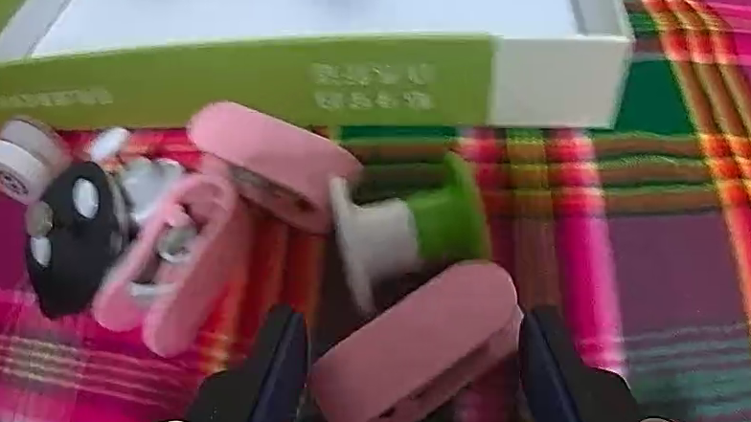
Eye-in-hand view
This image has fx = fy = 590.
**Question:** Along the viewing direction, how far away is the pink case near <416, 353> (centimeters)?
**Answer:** 11.3 cm.

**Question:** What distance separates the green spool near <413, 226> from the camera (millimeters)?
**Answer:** 129 mm.

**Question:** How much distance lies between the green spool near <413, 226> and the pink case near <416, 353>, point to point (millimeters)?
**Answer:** 29 mm.

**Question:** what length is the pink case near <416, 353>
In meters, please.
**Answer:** 0.047 m.

